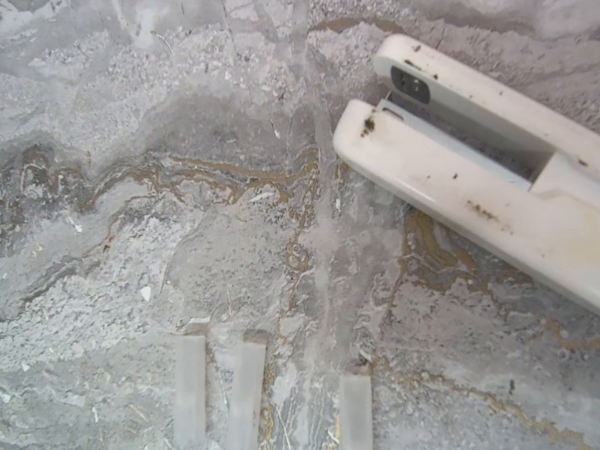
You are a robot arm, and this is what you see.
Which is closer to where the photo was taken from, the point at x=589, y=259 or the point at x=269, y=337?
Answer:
the point at x=589, y=259
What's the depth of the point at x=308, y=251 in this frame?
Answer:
16.9 cm
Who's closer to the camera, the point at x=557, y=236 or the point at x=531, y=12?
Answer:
the point at x=557, y=236
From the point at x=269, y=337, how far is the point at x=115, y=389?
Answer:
8.0 cm
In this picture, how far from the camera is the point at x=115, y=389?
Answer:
18.9 cm
